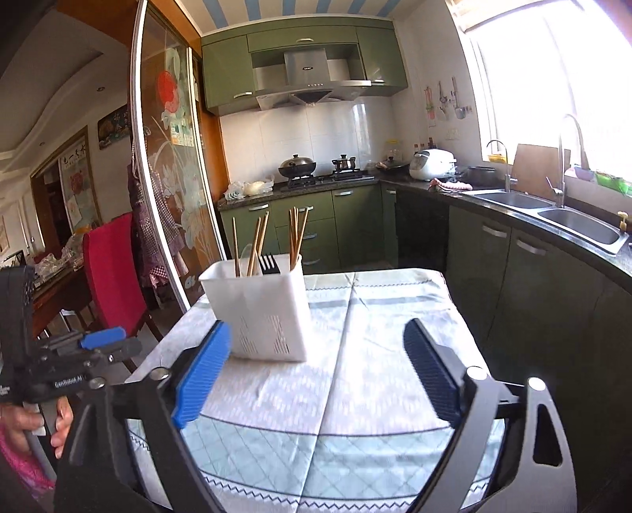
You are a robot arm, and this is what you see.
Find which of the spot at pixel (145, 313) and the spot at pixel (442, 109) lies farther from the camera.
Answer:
spot at pixel (442, 109)
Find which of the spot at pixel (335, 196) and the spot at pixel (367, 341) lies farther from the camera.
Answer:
spot at pixel (335, 196)
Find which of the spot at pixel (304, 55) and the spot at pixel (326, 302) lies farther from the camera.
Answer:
spot at pixel (304, 55)
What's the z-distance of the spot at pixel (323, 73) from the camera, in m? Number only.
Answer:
1.62
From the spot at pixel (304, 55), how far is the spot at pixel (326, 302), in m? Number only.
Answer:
2.13
